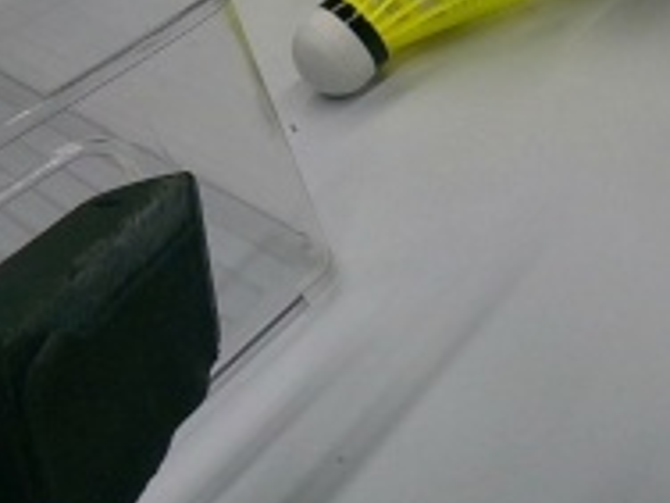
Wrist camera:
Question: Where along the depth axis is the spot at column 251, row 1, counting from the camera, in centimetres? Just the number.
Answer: 32.1

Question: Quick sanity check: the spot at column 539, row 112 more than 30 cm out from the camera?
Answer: no

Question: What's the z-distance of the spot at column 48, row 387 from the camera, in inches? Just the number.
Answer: 2.8

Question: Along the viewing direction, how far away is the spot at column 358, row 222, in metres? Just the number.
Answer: 0.210

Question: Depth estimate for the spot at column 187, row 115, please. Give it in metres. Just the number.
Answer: 0.147

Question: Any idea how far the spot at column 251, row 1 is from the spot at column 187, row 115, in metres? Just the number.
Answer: 0.190

